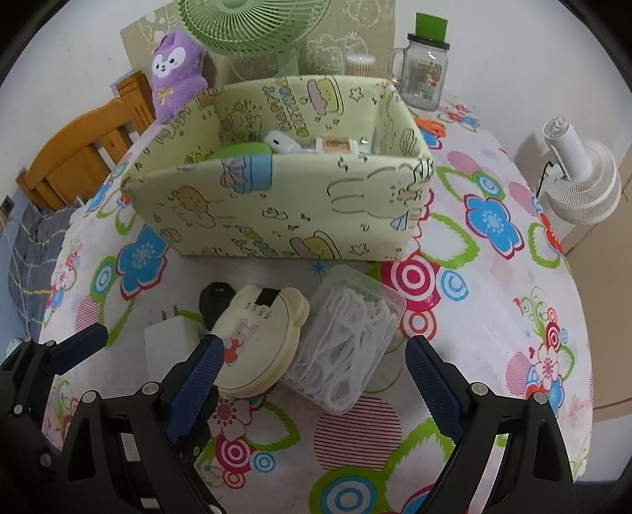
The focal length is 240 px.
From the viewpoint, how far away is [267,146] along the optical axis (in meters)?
0.206

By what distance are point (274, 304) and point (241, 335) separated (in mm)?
29

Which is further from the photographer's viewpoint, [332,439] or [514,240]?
[514,240]

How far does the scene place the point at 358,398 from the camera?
0.469 ft

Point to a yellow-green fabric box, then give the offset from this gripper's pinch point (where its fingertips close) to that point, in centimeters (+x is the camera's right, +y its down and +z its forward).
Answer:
(276, 206), offset (-2.2, -7.3, 0.4)

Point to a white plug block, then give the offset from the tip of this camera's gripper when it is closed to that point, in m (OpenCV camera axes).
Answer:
(170, 344), offset (-0.101, 0.014, 0.013)

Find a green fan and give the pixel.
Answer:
(252, 23)

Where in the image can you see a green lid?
(431, 27)

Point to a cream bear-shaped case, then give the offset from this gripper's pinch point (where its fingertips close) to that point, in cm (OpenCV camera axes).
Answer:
(260, 339), offset (-3.2, 0.4, 0.7)

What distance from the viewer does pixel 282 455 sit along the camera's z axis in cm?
12.7

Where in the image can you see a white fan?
(581, 178)

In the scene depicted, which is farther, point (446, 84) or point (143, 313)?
point (446, 84)

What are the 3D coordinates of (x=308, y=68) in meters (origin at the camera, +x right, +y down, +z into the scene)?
(-0.012, -0.431, 0.387)

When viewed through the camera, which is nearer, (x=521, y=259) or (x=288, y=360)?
(x=288, y=360)

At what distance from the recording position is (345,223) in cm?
14.5

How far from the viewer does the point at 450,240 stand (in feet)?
0.643

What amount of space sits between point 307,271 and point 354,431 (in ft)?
0.402

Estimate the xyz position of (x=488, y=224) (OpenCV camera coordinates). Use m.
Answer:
(0.183, -0.048, 0.204)

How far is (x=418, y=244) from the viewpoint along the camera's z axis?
0.642 feet

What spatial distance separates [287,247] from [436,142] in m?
0.271

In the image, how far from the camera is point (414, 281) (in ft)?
0.592

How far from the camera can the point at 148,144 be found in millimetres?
138

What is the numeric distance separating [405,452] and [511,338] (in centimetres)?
12.6
